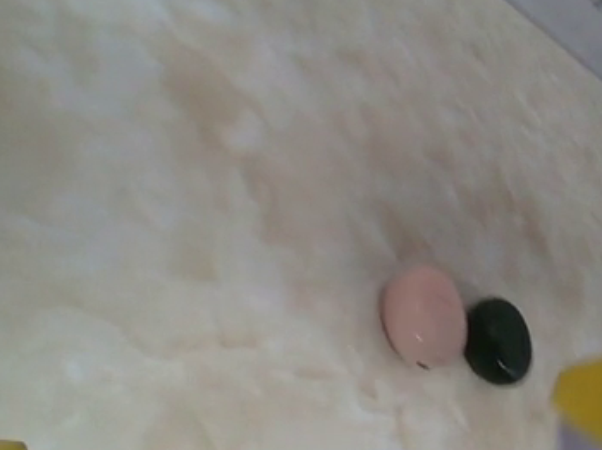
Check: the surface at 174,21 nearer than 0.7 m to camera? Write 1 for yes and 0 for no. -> 1
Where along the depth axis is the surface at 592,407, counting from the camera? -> 0.204 m
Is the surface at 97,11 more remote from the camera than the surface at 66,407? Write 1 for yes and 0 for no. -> 1
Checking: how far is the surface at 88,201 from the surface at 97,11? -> 0.076 m
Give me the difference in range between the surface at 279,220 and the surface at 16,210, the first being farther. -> 0.078 m
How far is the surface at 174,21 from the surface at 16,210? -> 0.111 m
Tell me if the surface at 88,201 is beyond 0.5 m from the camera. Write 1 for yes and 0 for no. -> 0
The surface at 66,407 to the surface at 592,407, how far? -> 0.159 m
